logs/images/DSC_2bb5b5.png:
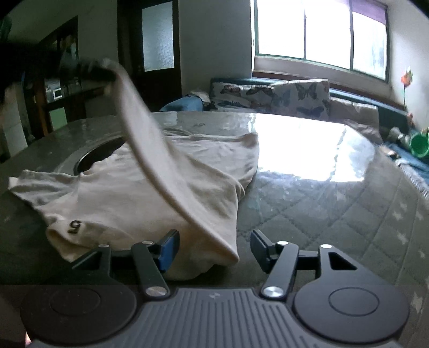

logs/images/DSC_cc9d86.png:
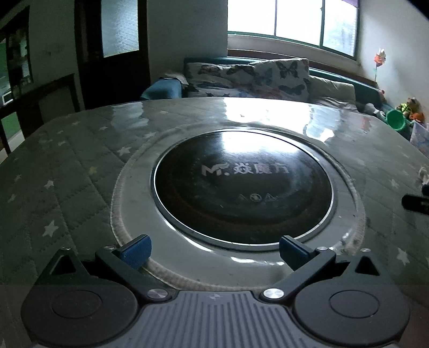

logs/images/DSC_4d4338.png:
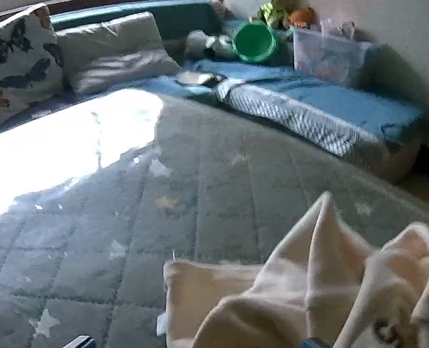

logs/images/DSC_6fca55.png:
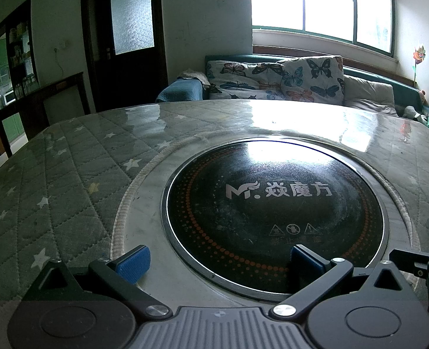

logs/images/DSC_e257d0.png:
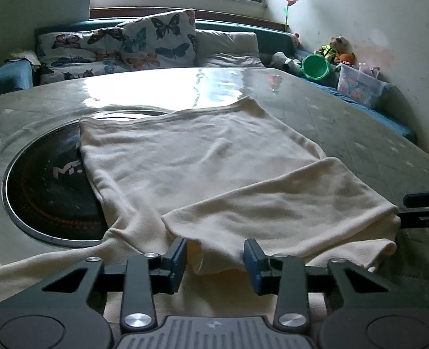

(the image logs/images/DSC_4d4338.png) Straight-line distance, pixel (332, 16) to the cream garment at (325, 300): 214.0 cm.
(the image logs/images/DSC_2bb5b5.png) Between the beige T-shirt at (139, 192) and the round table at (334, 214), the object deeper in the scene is the beige T-shirt.
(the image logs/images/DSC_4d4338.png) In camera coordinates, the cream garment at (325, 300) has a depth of 17.5 cm.
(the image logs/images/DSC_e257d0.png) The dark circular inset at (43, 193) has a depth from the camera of 22.7 cm.
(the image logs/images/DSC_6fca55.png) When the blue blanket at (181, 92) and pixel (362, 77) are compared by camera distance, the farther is pixel (362, 77).
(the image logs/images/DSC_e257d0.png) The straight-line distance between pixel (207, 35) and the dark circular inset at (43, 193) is 198.1 cm.
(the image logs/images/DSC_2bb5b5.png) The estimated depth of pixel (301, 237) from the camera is 18.0 cm.
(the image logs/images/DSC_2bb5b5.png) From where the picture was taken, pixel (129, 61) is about 213.2 cm away.
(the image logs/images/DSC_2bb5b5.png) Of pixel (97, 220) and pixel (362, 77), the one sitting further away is pixel (362, 77).
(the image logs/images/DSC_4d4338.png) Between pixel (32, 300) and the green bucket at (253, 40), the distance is 206.4 cm.
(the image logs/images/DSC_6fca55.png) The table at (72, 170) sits 29.5 cm from the camera.
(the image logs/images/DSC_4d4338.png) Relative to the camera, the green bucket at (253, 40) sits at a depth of 208.4 cm.
